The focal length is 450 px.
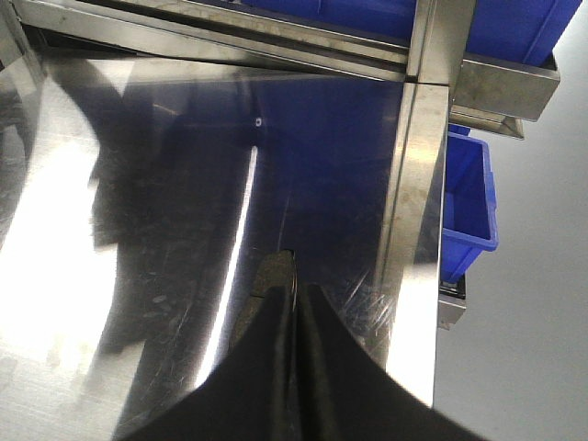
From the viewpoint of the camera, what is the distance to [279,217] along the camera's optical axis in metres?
0.42

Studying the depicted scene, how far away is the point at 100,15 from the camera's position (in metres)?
0.64

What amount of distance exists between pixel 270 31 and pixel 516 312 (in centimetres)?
98.1

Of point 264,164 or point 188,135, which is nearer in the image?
point 264,164

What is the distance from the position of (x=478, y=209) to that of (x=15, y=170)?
94.5 cm

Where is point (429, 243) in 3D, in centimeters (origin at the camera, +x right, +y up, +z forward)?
(11.8, -3.4, 39.5)

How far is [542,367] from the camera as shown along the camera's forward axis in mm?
1094

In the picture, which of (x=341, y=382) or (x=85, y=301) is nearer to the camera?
(x=341, y=382)

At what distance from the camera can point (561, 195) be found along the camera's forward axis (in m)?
1.47

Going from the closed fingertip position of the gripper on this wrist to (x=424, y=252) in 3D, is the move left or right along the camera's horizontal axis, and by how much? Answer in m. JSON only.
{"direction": "right", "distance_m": 0.112}

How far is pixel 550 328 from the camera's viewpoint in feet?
3.81

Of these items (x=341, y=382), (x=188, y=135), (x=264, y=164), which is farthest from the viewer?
(x=188, y=135)

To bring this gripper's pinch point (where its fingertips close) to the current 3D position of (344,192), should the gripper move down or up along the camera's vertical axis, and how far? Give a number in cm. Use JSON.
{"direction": "up", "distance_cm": 4.3}

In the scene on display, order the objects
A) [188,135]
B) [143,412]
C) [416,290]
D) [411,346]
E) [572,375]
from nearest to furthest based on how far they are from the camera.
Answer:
[143,412] < [411,346] < [416,290] < [188,135] < [572,375]

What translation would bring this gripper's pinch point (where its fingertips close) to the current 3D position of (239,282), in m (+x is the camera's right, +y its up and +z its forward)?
(-0.045, -0.034, 0.254)

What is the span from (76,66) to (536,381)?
115.0 cm

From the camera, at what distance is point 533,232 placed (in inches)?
53.95

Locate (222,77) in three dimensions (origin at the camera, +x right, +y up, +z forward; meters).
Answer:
(-0.095, 0.172, 0.611)

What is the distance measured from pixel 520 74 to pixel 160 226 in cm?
49.4

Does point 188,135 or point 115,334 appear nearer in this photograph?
point 115,334

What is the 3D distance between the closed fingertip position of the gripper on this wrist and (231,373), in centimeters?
4.6

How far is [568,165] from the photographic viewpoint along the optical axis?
1561mm

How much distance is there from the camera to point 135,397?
1.014 ft

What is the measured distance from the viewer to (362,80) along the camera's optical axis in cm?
59.6

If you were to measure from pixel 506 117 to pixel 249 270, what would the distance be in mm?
498

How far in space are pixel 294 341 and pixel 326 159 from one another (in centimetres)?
38.8

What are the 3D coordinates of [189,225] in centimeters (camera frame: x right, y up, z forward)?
(-9.7, -1.9, 42.1)
